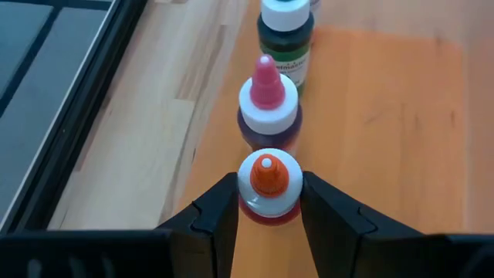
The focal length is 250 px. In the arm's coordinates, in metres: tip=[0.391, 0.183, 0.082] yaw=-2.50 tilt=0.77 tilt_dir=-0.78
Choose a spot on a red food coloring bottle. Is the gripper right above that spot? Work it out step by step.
Red food coloring bottle: at (265, 179)
Going straight down, the gripper lands at: (271, 185)
Gap right in the image ≈ -0.001 m
Gap up in the image ≈ -0.003 m
Image right, in the arm's axes = (cos(yaw), sin(yaw)) = (cos(-2.50), sin(-2.50)) = (-0.801, -0.598)
Image up, in the arm's axes = (-sin(yaw), cos(yaw)) = (0.598, -0.801)
Move = gap right × image right + gap up × image up = -0.001 × (-0.801, -0.598) + (-0.003) × (0.598, -0.801) = (-0.001, 0.003) m
New position = tip + move = (0.391, 0.183) + (-0.001, 0.003) = (0.390, 0.186) m
Length of the move = √((-0.001)² + 0.003²) = 0.003 m
Lined up (within 0.02 m)? 0.003 < 0.02, so yes
